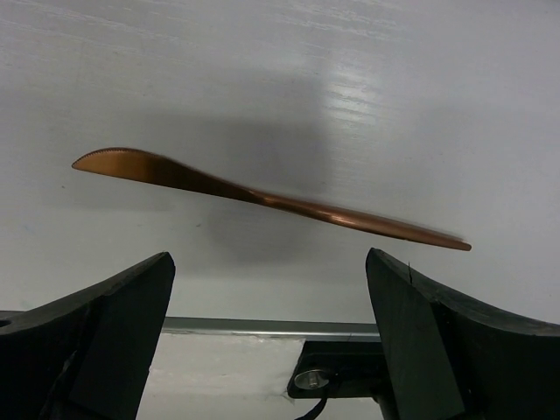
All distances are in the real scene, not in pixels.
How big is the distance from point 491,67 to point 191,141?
0.133m

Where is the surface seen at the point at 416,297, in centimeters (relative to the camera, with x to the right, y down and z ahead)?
(3.7, 2.3, 9.4)

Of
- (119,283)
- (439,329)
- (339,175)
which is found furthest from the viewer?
(339,175)

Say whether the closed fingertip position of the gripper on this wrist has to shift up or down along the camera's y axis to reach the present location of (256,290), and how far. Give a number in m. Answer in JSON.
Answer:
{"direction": "down", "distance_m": 0.029}

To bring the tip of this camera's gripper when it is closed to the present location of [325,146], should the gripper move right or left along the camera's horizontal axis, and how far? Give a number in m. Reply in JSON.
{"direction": "right", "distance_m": 0.026}

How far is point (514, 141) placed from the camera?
17.1 centimetres

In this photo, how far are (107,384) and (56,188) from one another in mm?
105

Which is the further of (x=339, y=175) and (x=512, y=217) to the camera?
(x=512, y=217)

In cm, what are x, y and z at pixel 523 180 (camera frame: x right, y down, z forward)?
(13.2, -1.7, 18.7)

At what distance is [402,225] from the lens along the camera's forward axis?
0.193m

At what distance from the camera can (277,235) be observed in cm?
19.0

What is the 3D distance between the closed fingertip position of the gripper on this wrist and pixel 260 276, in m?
0.063

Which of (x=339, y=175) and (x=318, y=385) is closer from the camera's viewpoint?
(x=339, y=175)

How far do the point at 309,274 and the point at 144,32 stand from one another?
0.495 feet

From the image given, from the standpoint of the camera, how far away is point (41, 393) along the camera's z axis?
2.66 inches

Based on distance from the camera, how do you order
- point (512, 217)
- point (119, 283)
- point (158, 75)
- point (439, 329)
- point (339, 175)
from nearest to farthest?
point (439, 329) < point (119, 283) < point (158, 75) < point (339, 175) < point (512, 217)

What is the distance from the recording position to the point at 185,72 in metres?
0.134

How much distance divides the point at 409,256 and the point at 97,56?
19.0cm

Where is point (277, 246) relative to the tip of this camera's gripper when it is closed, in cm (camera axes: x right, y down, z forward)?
(0.3, 0.0, 4.6)

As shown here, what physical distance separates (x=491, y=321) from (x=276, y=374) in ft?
0.765

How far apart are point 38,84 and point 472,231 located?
229 mm

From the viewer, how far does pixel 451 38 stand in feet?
0.450

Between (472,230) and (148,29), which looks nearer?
(148,29)

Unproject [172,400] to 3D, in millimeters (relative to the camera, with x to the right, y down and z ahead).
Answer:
(-89, 153, 280)

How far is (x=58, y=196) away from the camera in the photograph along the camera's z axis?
6.33 inches

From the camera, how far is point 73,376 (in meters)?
0.078

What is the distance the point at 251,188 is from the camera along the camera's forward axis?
0.556 feet
